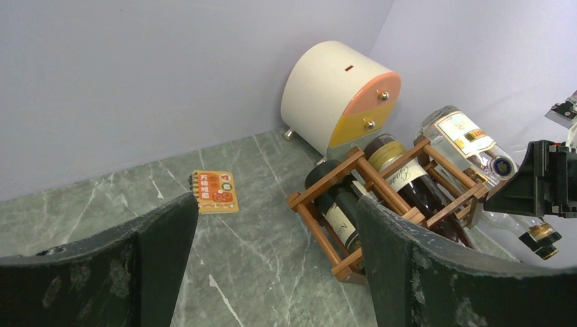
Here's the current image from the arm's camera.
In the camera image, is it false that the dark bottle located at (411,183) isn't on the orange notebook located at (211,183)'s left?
no
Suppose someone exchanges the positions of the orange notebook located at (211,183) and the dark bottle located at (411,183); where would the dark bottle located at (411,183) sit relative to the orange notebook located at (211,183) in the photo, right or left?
left
